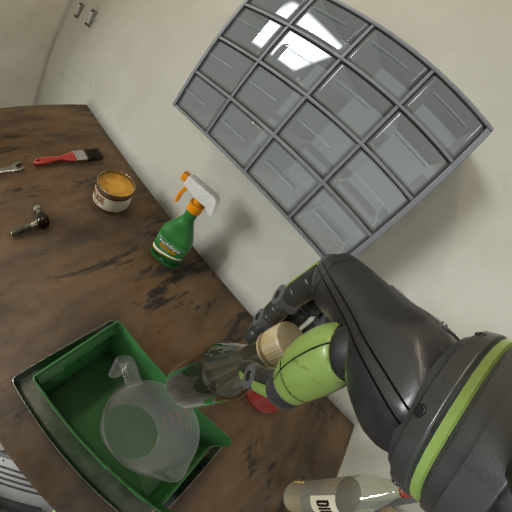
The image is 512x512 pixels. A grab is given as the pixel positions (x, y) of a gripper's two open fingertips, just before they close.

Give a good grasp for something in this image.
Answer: [[24, 220], [43, 237]]

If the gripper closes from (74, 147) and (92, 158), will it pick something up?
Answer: No

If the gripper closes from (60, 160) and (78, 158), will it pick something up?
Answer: No

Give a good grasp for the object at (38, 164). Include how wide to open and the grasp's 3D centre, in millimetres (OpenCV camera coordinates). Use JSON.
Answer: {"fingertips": [[66, 151], [80, 167]], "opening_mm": 87, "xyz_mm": [-523, -276, 577]}

